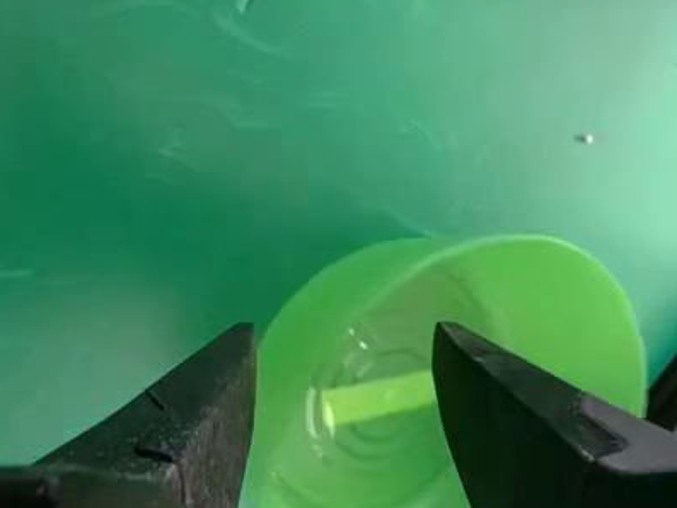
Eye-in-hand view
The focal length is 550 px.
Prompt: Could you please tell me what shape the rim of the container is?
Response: The rim of the container is rounded.

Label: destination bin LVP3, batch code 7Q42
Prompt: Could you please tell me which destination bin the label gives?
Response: Bin LVP3

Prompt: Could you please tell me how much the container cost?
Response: The photo can't tell me that.

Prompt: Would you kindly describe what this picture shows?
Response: A dark two-fingered gripper is positioned over a light green container with a yellow-green piece inside, on a green surface.

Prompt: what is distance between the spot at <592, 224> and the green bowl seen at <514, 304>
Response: 4.9 cm

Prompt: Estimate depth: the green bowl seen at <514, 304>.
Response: 17.5 cm

